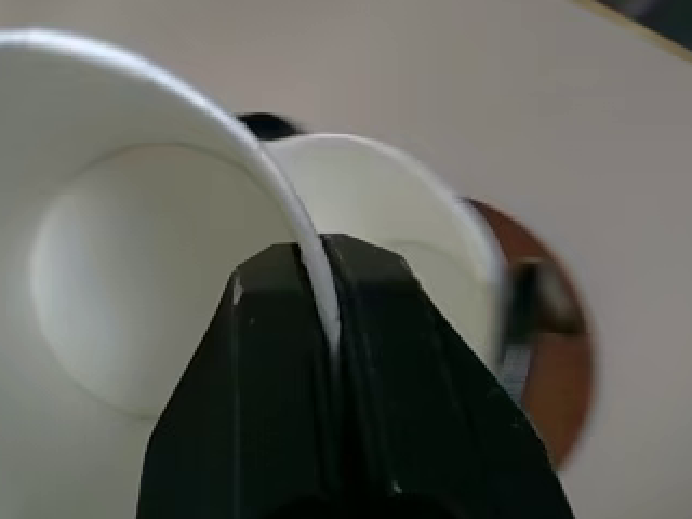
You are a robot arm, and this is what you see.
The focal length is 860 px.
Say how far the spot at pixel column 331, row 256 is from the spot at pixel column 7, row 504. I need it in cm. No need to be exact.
approx. 7cm

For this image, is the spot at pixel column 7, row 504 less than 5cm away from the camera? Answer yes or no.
no

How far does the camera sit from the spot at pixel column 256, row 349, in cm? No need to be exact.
approx. 7cm

